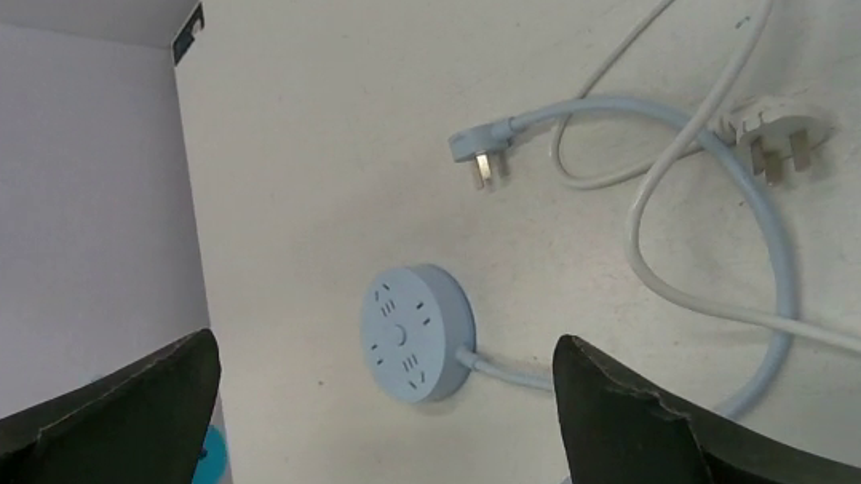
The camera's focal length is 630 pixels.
Question: Along the approach axis only, how far from the fingertips to the plug located at (770, 128)? Answer in millimetres.
Answer: 135

